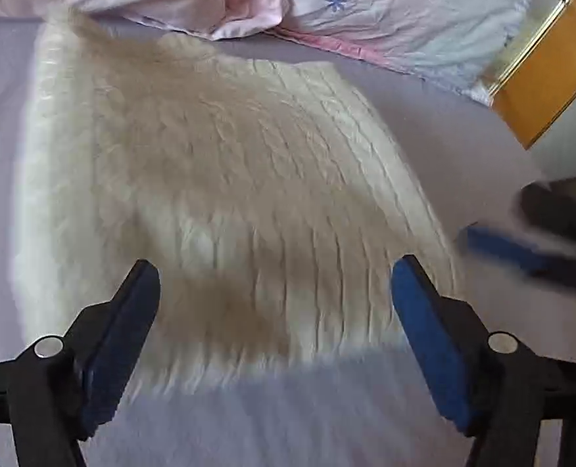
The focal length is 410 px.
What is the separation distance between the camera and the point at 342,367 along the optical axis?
0.744 feet

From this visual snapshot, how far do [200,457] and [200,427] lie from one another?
0.048 feet

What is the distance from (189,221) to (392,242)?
4.01 inches

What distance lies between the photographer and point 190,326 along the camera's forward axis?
143 millimetres

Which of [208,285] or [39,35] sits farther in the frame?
[39,35]

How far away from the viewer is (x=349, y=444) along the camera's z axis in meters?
0.201

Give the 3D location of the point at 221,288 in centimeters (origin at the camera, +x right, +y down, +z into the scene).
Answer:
(-2.5, 2.2, 15.4)

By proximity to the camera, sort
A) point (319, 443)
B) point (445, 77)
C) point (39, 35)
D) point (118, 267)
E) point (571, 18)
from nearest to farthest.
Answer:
point (118, 267)
point (319, 443)
point (39, 35)
point (445, 77)
point (571, 18)

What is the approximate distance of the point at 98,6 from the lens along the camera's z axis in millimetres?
249

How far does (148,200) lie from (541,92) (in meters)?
1.749

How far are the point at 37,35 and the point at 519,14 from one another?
580mm

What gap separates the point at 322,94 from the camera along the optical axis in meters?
0.258

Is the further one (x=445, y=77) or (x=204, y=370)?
(x=445, y=77)

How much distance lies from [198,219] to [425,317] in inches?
3.87

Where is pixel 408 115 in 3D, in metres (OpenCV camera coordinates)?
(0.144, -0.135, 0.451)

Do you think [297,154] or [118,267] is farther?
[297,154]

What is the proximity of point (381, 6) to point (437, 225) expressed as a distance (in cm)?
28.4

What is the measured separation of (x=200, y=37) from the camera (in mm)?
320

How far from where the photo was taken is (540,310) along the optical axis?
374mm

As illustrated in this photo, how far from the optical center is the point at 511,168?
1.774ft

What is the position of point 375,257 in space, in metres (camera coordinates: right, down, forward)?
(0.042, 0.012, 0.192)

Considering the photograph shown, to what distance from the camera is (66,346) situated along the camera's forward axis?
0.075 meters

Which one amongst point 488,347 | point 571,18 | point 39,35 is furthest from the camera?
point 571,18
